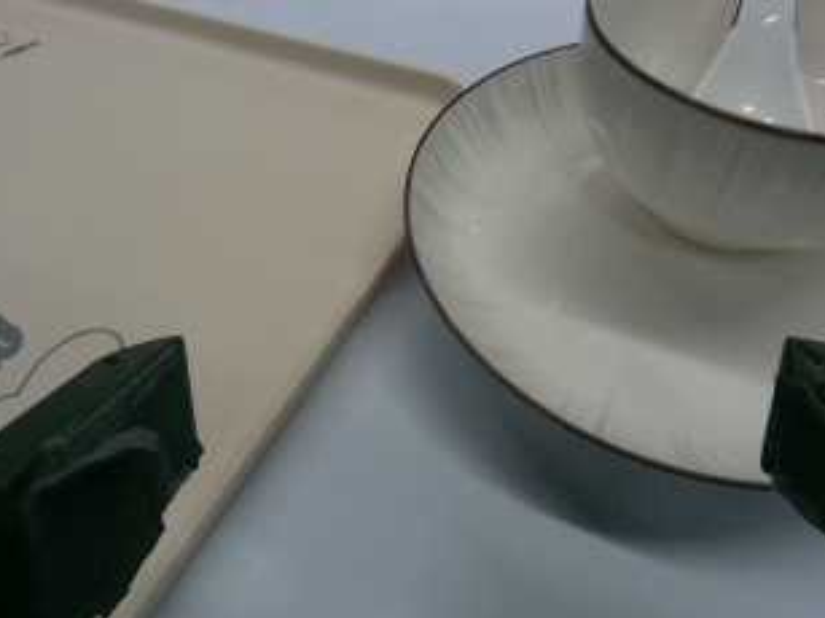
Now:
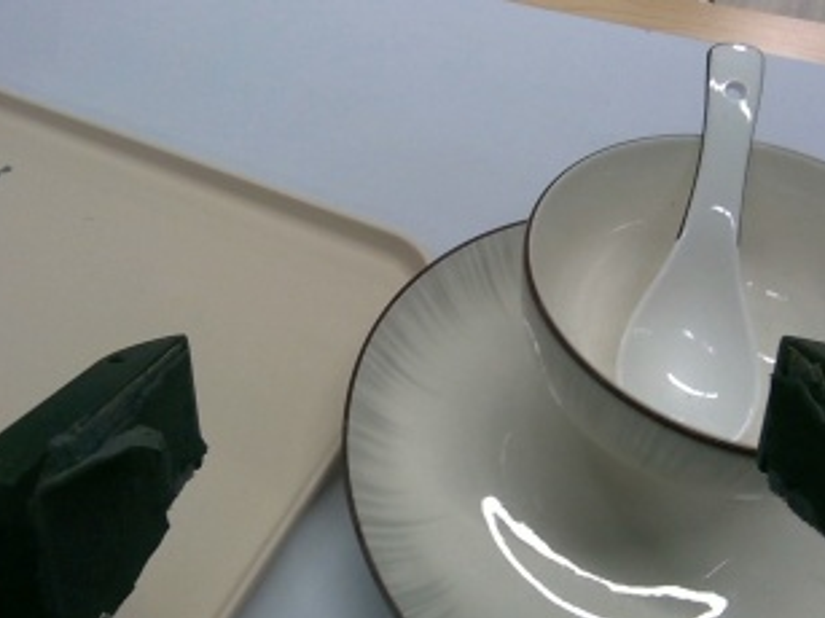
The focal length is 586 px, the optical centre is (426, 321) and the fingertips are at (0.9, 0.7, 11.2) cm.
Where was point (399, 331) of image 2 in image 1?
[449, 140]
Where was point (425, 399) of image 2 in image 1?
[475, 205]
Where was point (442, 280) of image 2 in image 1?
[488, 97]
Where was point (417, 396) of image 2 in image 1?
[467, 201]
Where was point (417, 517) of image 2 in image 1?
[481, 301]
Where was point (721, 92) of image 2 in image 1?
out of view
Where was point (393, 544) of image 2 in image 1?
[464, 314]
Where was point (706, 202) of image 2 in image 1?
[757, 10]
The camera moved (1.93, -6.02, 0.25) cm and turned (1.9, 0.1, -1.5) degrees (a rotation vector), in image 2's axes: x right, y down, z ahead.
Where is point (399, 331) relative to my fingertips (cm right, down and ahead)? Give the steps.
Same point in image 1: (449, 140)
Lens distortion: small
With the camera's turn undone = (449, 140) rotated by (-1.9, -0.1, 1.5) degrees = (452, 162)
Parallax in y = 162 − 331 = -169 px
Pixels from centre = 162 − 321 = -159 px
Depth = (focal length × move down − pixels from centre × move ahead) ÷ parallax = (586 × (-6.02) − (-159) × 0.25) ÷ (-169) = (-3527.72 − (-39.75)) ÷ (-169) = -3487.97 ÷ (-169) = 20.6 cm
Right of the camera = (x − centre x) × depth ÷ focal length = (399 − 426) × 20.6 ÷ 586 = -0.9 cm
Down from the camera = (y − centre y) × depth ÷ focal length = (331 − 321) × 20.6 ÷ 586 = 0.4 cm
From the fingertips = (right, down, depth) − fingertips = (-0.9, 0.4, 20.6) − (0.9, 0.7, 11.2) = (-1.8, -0.3, 9.4) cm
Would the fingertips close on that exact spot? no
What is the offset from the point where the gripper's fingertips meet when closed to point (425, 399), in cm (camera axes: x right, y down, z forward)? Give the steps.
Same point in image 1: (475, 205)
Lens distortion: small
With the camera's turn undone = (475, 205) rotated by (-1.9, -0.1, 1.5) degrees = (476, 226)
Parallax in y = 226 − 399 = -173 px
Pixels from centre = 226 − 321 = -95 px
Depth = (focal length × move down − pixels from centre × move ahead) ÷ parallax = (586 × (-6.02) − (-95) × 0.25) ÷ (-173) = (-3527.72 − (-23.75)) ÷ (-173) = -3503.97 ÷ (-173) = 20.3 cm
Right of the camera = (x − centre x) × depth ÷ focal length = (425 − 426) × 20.3 ÷ 586 = 0.0 cm
Down from the camera = (y − centre y) × depth ÷ focal length = (399 − 321) × 20.3 ÷ 586 = 2.7 cm
From the fingertips = (right, down, depth) − fingertips = (0.0, 2.7, 20.3) − (0.9, 0.7, 11.2) = (-0.9, 2.0, 9.1) cm
Would the fingertips close on that exact spot? no
